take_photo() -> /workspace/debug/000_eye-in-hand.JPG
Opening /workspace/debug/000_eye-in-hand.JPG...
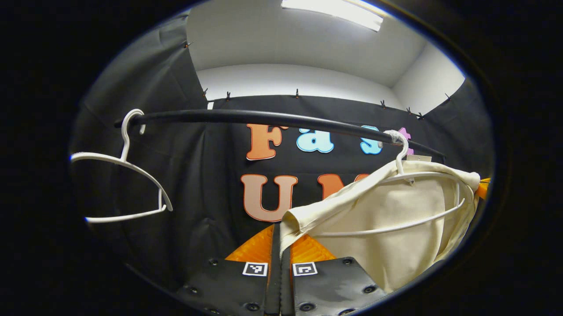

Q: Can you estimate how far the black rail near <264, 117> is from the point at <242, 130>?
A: 798 millimeters
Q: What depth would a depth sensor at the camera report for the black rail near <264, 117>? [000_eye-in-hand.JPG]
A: 162 millimeters
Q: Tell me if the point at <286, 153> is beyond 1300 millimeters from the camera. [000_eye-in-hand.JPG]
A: no
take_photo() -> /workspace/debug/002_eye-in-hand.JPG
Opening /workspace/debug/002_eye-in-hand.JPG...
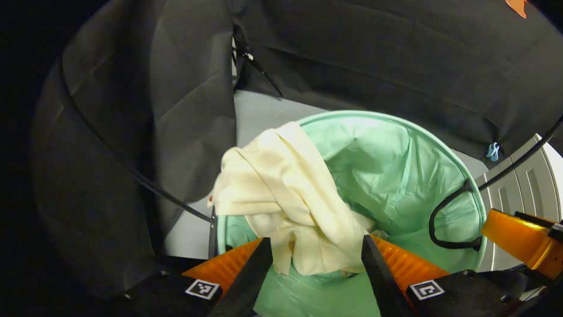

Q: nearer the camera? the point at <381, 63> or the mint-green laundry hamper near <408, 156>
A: the mint-green laundry hamper near <408, 156>
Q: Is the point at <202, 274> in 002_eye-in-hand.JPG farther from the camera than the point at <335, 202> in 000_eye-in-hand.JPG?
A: no
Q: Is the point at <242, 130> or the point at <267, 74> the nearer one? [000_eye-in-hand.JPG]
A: the point at <242, 130>
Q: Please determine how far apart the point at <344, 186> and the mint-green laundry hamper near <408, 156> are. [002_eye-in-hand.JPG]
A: 168 millimeters
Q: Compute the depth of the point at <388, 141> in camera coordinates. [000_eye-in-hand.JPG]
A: 199 millimeters
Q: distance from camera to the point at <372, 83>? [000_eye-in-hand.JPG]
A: 1544 millimeters
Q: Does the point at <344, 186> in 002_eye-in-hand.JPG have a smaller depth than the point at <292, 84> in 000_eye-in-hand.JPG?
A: yes
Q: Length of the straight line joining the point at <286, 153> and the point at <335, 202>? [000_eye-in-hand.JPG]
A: 696 millimeters
